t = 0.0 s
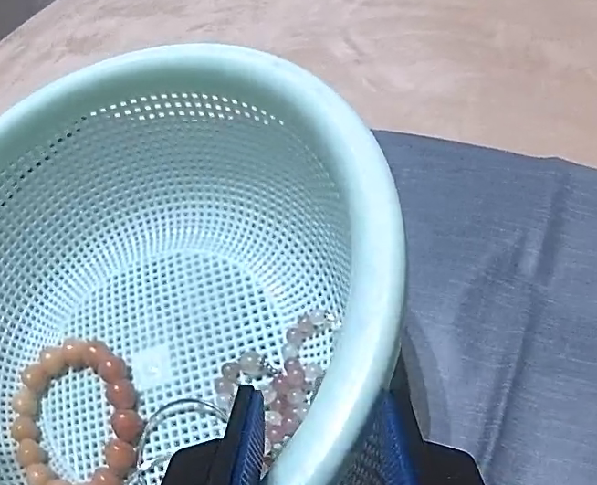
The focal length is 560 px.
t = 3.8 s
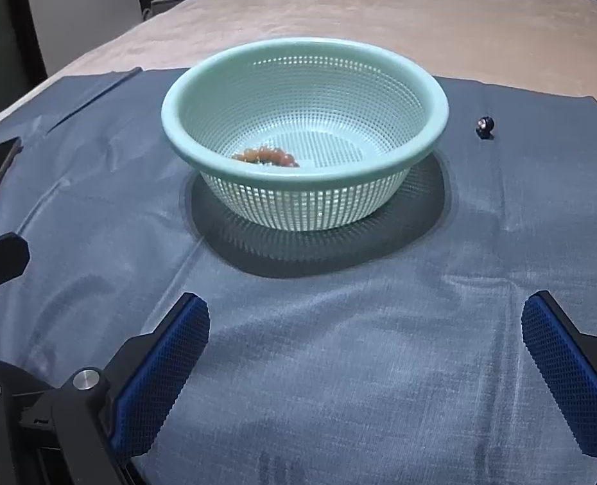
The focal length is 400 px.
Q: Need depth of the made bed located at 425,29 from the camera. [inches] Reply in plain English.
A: Along the camera's viewing axis, the made bed located at 425,29 is 23.1 in out.
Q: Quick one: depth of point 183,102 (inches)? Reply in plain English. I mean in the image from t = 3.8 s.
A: The camera sees point 183,102 at a depth of 10.6 in.
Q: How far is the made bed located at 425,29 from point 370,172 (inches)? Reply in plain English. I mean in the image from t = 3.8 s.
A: The estimated distance from point 370,172 to the made bed located at 425,29 is 21.2 in.
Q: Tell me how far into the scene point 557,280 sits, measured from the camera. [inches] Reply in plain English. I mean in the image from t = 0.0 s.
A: Relative to the camera, point 557,280 sits at a depth of 8.9 in.
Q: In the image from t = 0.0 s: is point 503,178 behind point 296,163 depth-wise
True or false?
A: true
